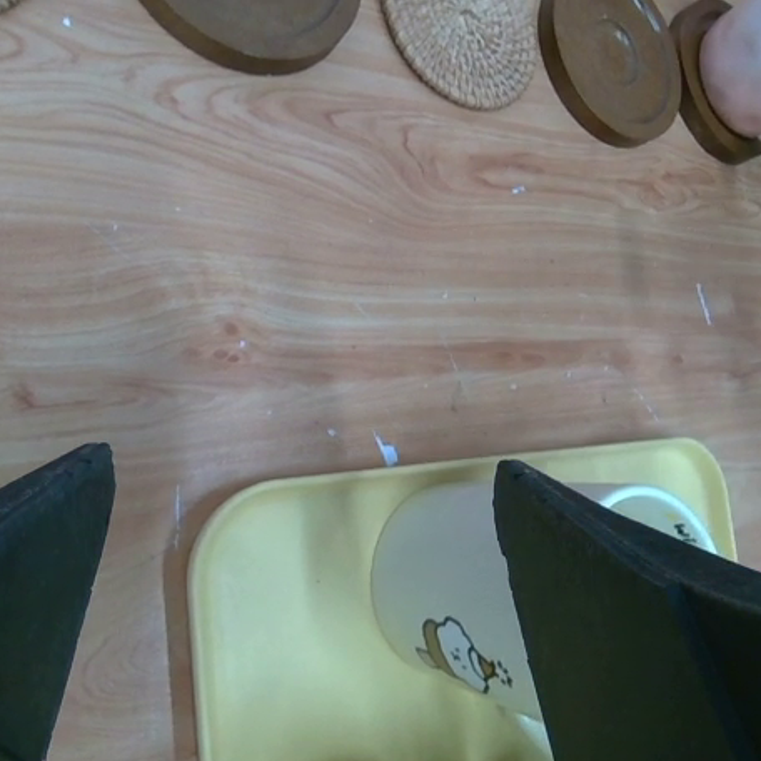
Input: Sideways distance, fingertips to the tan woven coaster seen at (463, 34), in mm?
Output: 74 right
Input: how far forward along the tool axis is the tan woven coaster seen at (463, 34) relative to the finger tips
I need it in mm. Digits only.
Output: 261
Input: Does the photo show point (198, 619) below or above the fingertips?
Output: Below.
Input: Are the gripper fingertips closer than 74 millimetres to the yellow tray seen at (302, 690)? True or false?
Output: False.
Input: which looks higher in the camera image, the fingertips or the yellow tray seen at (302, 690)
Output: The fingertips.
